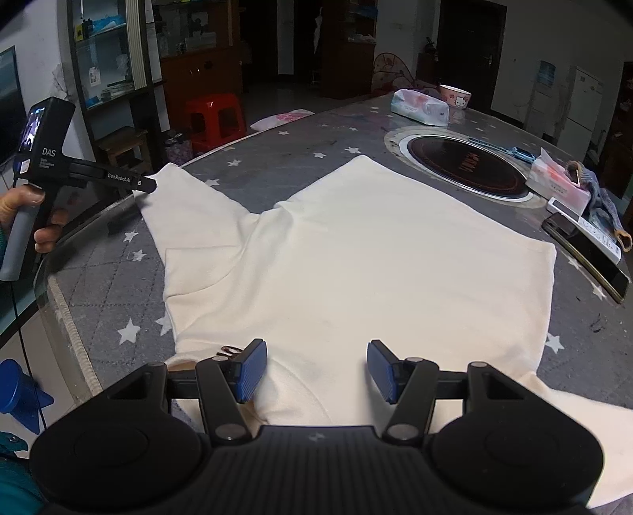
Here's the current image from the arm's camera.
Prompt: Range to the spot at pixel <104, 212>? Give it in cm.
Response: 31.1

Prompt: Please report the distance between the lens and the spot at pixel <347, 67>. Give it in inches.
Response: 120.4

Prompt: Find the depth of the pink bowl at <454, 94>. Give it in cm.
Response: 74.3

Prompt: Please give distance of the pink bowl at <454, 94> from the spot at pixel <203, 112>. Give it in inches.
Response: 59.7

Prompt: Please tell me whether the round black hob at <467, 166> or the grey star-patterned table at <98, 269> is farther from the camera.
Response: round black hob

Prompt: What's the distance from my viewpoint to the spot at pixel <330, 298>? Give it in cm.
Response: 21.3

